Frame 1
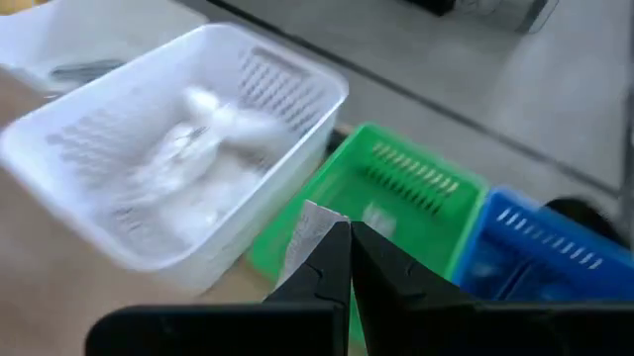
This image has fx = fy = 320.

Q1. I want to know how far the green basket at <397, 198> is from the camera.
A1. 28.9 cm

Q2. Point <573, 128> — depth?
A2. 156.2 cm

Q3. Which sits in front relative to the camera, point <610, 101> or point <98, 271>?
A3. Point <98, 271>

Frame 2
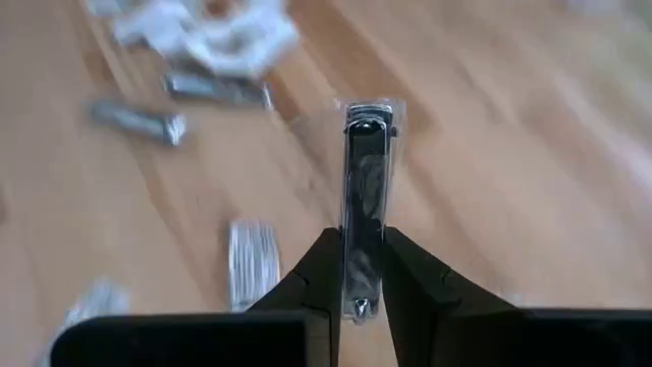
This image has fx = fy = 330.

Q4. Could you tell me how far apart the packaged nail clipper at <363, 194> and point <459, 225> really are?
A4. 13.0 cm

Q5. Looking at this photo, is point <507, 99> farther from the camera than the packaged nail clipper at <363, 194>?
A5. Yes

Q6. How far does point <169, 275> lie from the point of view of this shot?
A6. 19.0 cm

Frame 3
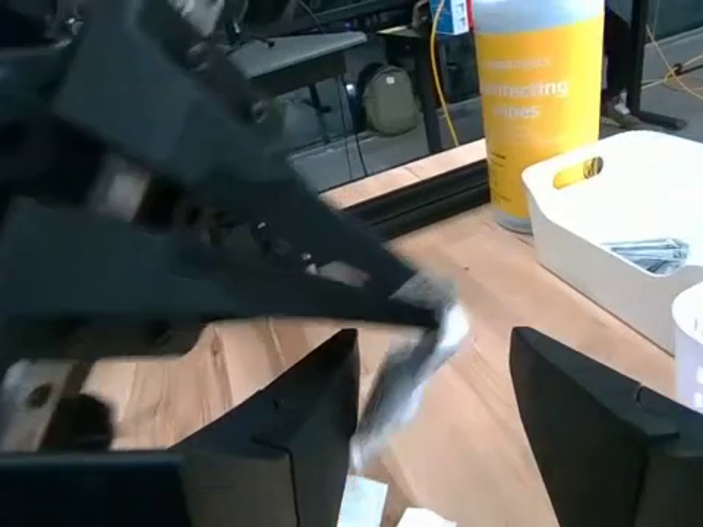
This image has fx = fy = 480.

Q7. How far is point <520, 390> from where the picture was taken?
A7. 9.5 cm

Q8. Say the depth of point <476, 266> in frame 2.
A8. 18.5 cm

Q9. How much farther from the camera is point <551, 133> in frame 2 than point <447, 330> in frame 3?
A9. 12.3 cm

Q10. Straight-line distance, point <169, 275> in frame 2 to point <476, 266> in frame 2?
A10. 17.5 cm

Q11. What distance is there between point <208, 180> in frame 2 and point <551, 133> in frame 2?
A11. 22.3 cm

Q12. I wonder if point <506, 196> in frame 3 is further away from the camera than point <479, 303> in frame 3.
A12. Yes

